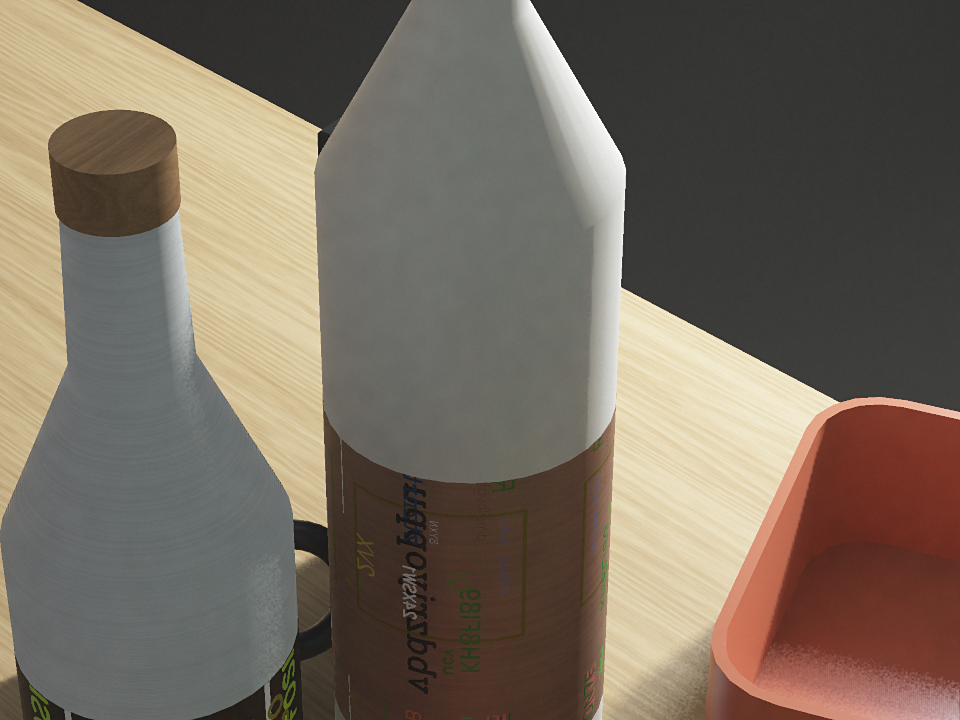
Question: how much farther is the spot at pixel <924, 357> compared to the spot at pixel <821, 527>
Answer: 54.6 inches.

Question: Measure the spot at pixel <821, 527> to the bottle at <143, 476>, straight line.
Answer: 14.7 inches.

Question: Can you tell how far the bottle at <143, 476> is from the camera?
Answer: 24.7 inches.

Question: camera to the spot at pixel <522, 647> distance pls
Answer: 30.4 inches.

